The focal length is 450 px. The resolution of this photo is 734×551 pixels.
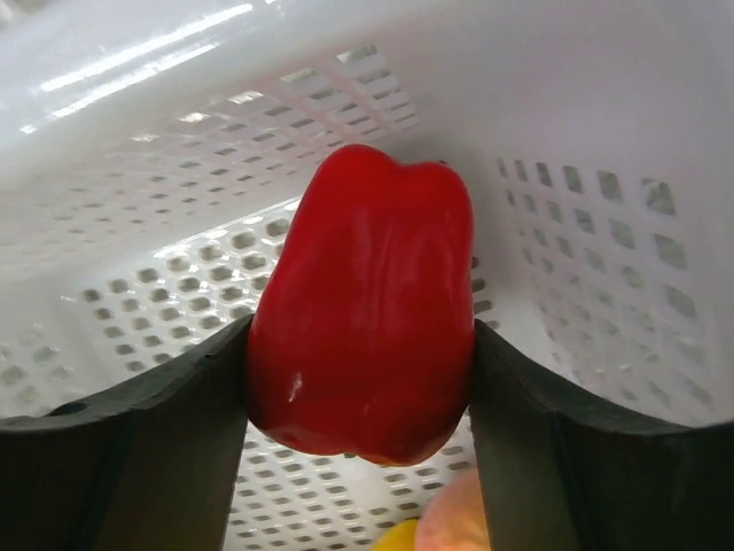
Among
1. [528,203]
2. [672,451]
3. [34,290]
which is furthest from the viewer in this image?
[34,290]

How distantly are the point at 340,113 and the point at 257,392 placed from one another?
72 millimetres

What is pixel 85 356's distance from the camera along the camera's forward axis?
7.98 inches

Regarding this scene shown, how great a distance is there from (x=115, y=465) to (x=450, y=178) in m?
0.094

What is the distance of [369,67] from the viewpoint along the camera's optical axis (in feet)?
0.249

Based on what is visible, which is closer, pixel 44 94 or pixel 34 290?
pixel 44 94

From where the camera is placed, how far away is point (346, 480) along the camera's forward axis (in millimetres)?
221

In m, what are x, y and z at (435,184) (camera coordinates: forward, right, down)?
(0.116, 0.015, -0.023)

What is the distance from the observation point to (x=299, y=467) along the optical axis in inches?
8.78

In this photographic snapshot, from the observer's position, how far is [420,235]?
112 millimetres

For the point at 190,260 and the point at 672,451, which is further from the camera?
the point at 190,260

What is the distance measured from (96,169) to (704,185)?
10.3 centimetres

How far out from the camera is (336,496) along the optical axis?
8.90 inches

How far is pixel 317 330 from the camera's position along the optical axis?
0.110 m

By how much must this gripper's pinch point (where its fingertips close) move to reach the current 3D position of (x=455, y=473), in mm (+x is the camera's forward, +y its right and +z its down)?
(63, 43, 76)

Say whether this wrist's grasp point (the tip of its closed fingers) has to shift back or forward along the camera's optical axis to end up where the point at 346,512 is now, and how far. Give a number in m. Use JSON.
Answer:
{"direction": "forward", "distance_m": 0.080}

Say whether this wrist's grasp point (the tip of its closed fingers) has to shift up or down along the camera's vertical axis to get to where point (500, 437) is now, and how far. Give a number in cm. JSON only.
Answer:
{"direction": "down", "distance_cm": 1.9}

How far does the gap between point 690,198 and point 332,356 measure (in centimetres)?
7.9

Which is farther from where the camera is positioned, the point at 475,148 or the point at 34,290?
the point at 34,290

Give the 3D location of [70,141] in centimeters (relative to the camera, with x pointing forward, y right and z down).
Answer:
(6.7, -4.6, -2.0)

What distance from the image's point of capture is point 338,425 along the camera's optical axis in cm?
11.1

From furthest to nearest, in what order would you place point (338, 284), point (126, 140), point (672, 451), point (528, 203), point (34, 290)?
1. point (34, 290)
2. point (528, 203)
3. point (338, 284)
4. point (126, 140)
5. point (672, 451)

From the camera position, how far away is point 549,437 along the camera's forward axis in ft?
0.236

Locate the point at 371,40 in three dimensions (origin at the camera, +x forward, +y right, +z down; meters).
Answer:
(0.064, -0.001, -0.033)

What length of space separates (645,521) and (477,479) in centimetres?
13.8

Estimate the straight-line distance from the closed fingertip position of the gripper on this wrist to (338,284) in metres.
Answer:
0.042

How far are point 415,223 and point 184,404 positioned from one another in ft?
0.216
